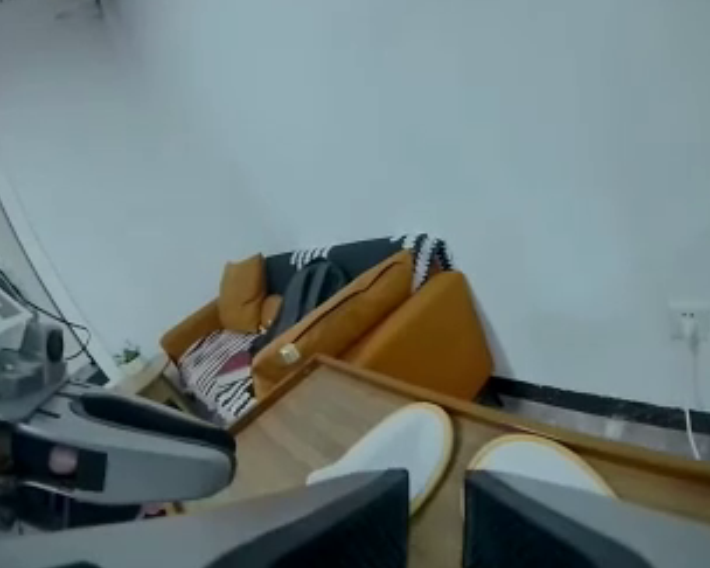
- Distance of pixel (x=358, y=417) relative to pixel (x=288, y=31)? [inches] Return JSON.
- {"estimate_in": 44.1}
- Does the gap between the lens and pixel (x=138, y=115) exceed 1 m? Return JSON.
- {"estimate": true}
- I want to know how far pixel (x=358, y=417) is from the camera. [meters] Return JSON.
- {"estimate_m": 0.392}
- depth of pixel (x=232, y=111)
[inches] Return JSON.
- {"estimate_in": 57.6}
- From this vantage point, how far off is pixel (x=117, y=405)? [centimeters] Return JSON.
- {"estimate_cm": 19.2}
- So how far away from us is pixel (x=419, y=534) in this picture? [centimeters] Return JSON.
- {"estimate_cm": 23.3}
